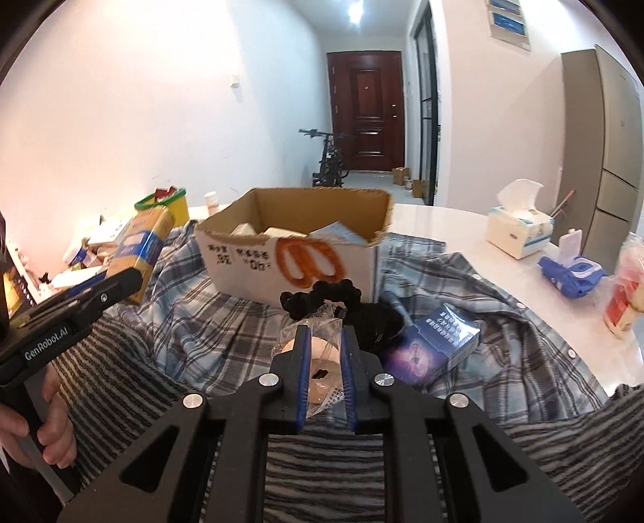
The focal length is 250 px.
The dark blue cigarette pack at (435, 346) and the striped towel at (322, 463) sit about 115 mm from each other.
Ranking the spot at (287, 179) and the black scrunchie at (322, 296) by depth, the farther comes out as the spot at (287, 179).
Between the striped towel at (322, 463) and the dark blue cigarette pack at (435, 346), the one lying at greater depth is the dark blue cigarette pack.
